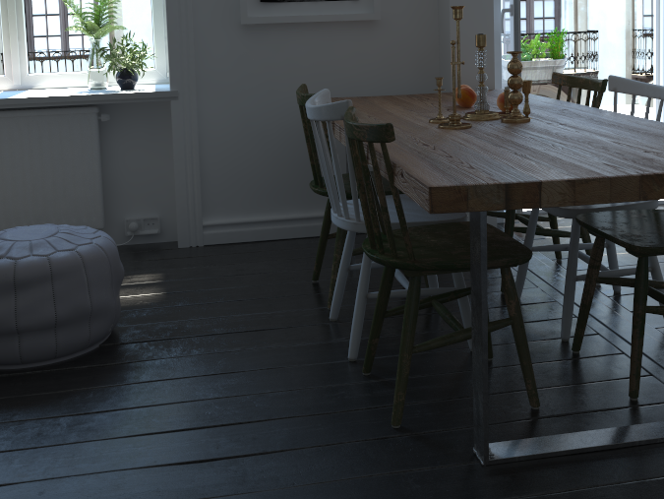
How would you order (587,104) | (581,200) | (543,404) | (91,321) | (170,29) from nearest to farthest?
(581,200)
(543,404)
(91,321)
(587,104)
(170,29)

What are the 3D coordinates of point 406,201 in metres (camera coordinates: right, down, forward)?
(0.26, -0.17, 3.07)

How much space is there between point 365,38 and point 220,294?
4.91ft

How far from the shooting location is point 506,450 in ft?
7.41

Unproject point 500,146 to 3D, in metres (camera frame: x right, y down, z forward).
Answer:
(0.48, -0.29, 2.47)

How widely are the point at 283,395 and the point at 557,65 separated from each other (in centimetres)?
416

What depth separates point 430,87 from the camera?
4317 millimetres

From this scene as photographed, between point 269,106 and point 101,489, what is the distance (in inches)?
94.0

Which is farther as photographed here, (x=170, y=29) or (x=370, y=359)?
(x=170, y=29)

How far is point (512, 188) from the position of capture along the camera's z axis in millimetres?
1948

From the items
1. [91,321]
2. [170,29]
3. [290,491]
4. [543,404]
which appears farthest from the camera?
[170,29]

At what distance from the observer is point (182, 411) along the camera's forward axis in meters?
2.57

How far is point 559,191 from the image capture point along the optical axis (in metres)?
1.97

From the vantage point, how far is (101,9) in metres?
4.24

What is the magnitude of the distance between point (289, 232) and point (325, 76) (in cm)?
80

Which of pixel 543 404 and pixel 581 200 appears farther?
pixel 543 404

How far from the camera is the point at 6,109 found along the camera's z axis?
13.5 ft

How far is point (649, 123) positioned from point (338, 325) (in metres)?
1.28

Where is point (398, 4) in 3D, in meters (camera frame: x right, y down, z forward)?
(0.33, -1.21, 4.18)

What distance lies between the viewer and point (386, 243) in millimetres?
2528

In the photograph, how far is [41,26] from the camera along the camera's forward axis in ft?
14.4

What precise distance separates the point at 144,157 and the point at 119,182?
0.17 m

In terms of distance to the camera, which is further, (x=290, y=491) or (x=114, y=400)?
(x=114, y=400)
